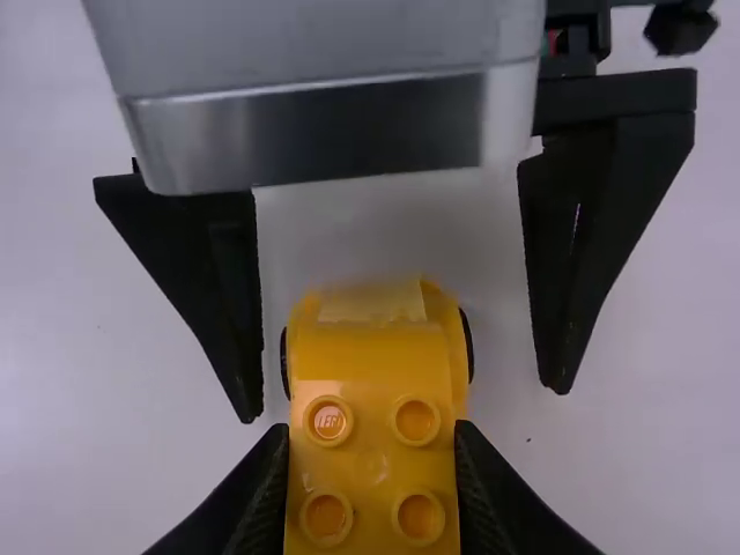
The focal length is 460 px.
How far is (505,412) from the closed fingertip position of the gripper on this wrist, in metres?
0.078

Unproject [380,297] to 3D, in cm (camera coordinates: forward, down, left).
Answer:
(11.1, 0.4, -0.2)

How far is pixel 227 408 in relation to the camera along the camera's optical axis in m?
0.162

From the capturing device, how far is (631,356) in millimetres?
163

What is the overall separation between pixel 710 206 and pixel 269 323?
0.617ft

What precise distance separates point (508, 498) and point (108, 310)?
17.2cm

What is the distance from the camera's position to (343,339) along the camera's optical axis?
0.314ft

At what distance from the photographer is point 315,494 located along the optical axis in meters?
0.078

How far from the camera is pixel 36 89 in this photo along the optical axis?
235mm

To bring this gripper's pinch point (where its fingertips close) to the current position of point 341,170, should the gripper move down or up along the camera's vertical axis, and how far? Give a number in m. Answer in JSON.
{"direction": "up", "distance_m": 0.051}

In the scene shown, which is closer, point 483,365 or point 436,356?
point 436,356

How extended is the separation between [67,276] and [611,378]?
217 mm

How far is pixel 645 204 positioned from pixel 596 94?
28 mm

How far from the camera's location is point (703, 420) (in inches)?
6.04

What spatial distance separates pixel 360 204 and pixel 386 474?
5.27 inches

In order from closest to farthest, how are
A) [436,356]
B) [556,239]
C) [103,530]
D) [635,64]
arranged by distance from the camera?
[436,356], [556,239], [103,530], [635,64]

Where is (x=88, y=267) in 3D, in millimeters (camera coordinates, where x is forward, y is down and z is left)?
(189, -6, 119)

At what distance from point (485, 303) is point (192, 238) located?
4.36 inches

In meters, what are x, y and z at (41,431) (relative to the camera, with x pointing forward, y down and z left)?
(0.161, 0.054, 0.119)

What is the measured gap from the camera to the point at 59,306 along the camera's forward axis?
182mm

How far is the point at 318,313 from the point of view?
10.7 centimetres

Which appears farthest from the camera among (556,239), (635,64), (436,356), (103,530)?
(635,64)

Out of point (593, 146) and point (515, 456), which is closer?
point (593, 146)

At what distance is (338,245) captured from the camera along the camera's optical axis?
0.616 feet

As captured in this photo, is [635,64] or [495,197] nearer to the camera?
[495,197]

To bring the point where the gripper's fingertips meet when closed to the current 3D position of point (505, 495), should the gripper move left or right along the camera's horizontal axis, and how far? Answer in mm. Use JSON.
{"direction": "right", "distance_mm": 18}

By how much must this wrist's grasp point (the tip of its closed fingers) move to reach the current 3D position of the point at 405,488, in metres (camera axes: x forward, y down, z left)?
(-0.015, 0.002, -0.005)
